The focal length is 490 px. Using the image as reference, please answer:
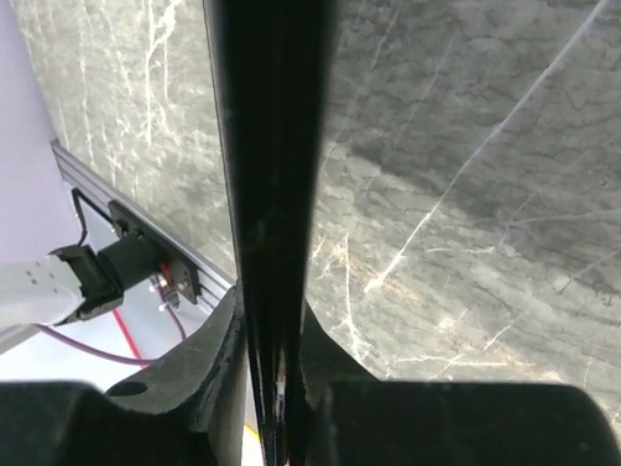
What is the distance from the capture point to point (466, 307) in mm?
301

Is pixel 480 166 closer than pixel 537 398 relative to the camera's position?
No

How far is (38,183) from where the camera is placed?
786mm

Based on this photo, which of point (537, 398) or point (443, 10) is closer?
point (537, 398)

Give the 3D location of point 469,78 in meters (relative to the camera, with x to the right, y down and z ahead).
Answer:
(0.075, -0.073, 0.231)

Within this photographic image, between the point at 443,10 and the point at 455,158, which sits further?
the point at 455,158

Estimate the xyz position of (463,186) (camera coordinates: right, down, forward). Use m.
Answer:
(0.081, -0.025, 0.261)

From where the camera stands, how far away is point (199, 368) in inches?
3.20

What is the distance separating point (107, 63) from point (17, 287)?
0.244m

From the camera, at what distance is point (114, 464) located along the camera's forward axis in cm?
3.5

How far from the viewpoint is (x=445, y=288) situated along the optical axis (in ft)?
1.002

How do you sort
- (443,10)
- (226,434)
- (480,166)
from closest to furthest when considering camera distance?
(226,434), (443,10), (480,166)

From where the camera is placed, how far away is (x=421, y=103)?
256 mm

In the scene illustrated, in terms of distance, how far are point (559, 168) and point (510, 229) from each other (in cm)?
4.3

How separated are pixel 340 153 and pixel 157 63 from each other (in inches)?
8.42

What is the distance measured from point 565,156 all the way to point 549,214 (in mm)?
31

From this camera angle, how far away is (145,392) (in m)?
0.068

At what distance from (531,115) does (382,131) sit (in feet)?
0.280

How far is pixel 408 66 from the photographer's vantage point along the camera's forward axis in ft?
0.822

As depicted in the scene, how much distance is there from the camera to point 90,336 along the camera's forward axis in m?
0.969

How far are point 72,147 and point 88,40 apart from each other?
257 mm

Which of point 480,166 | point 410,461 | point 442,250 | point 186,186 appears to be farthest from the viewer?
point 186,186

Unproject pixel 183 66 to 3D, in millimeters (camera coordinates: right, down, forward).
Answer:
(-105, -138, 396)
